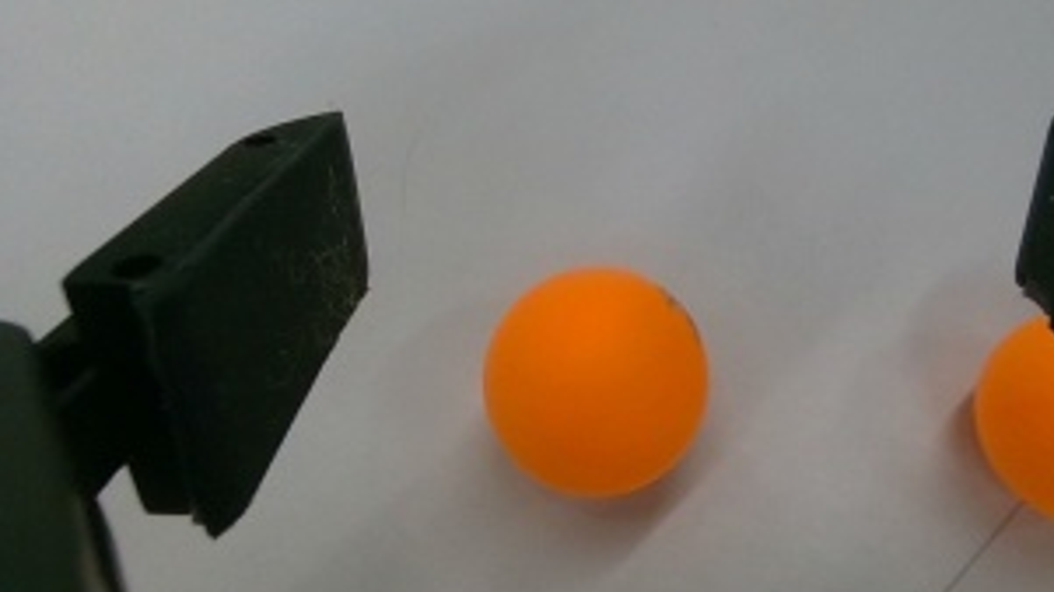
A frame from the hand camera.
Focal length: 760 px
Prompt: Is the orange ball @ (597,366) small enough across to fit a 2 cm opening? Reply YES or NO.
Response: NO.

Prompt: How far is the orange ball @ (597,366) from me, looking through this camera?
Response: Approx. 12.2 cm.

